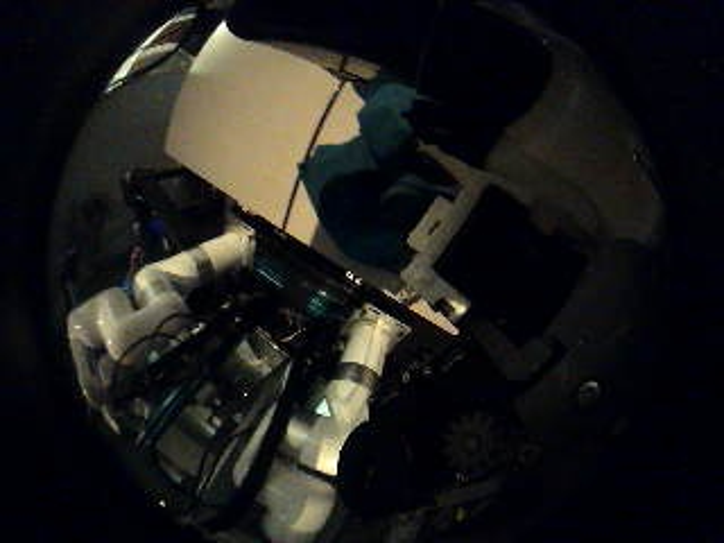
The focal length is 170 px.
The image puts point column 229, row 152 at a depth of 287 mm.
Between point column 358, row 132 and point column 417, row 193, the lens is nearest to point column 417, row 193.
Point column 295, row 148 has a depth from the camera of 252 mm.
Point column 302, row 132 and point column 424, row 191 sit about 251 mm from each other.
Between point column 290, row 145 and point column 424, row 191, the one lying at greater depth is point column 290, row 145.
